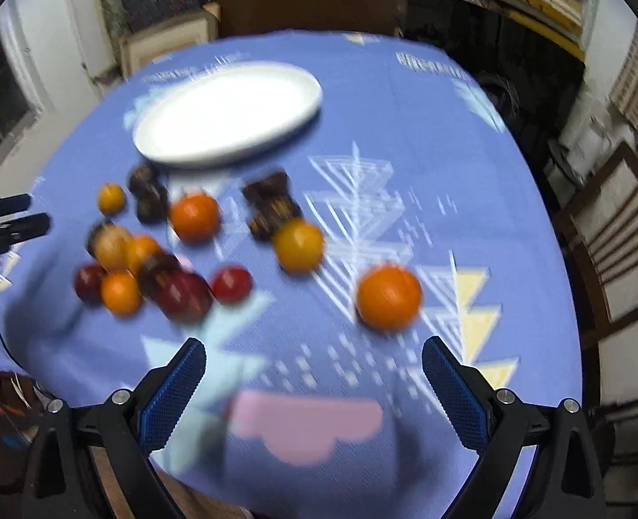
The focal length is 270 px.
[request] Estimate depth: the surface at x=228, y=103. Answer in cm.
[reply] The depth is 33.8 cm.
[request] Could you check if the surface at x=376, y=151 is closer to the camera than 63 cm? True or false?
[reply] True.
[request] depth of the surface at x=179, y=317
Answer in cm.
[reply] Somewhere near 16.9 cm.
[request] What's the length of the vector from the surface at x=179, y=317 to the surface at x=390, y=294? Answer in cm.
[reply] Just about 14.4 cm.
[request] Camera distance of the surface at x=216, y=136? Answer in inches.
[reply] Depth: 11.6 in.
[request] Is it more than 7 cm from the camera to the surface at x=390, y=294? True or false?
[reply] True.
